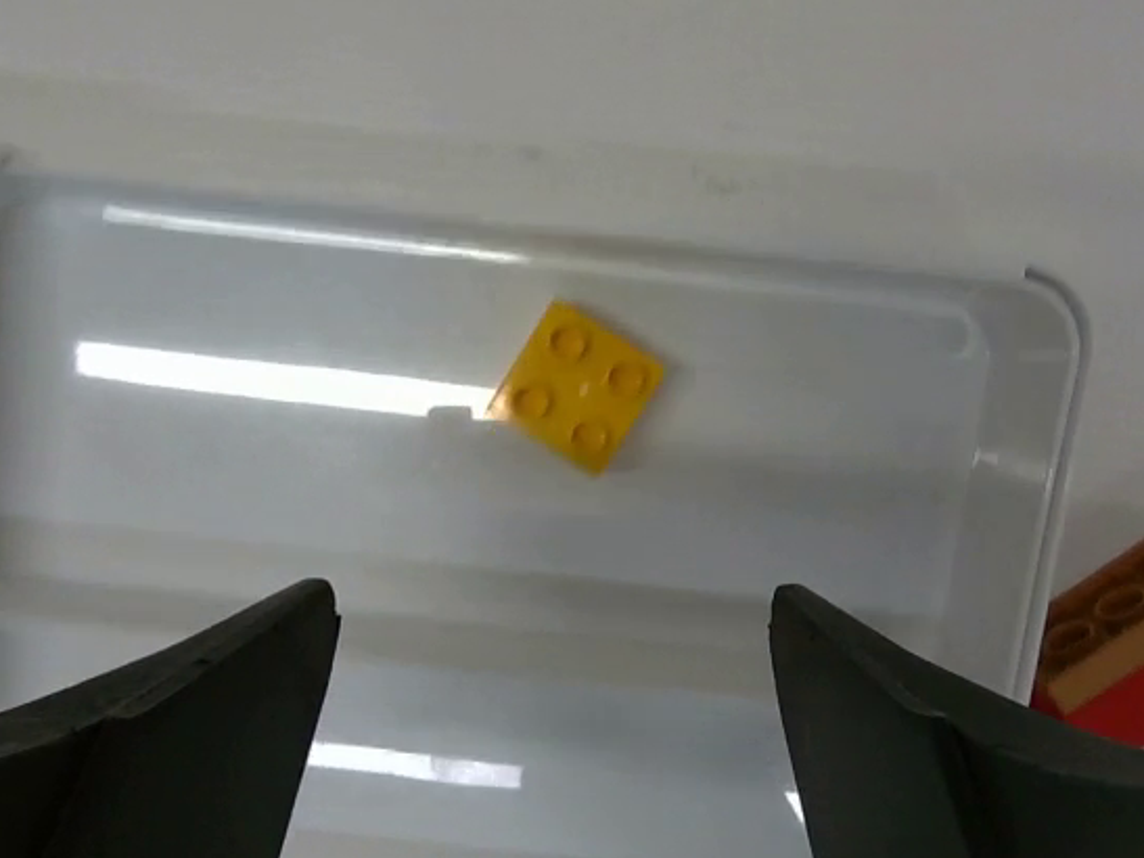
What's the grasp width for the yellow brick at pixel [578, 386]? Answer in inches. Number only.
1.2
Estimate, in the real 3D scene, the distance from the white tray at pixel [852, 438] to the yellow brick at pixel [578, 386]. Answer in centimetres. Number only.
7.4
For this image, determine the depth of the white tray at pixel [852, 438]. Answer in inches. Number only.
8.4
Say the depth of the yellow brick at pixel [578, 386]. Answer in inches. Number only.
7.6
